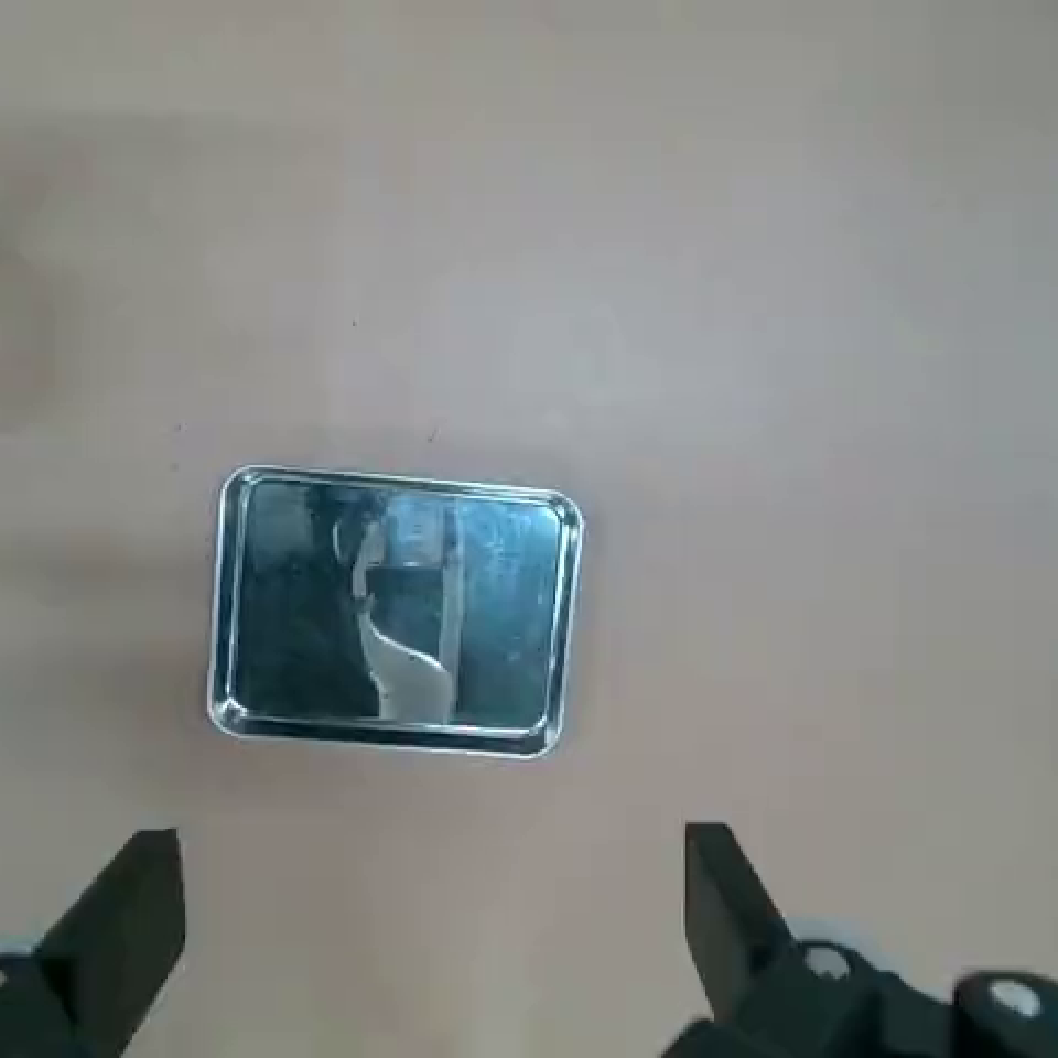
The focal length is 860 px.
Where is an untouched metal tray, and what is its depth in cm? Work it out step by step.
Pixel: (397, 613)
Endpoints: (214, 597), (570, 626)
Size in the image = √((570 - 214)² + (626 - 597)²) = 357 px
True size ≈ 26.6 cm
Distance from the camera = focal length × true size / size in the image = 860 × 26.6 / 357 = 64.1 cm
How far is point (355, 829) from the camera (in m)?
0.660
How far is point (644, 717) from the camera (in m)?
0.665
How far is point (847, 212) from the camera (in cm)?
63.6
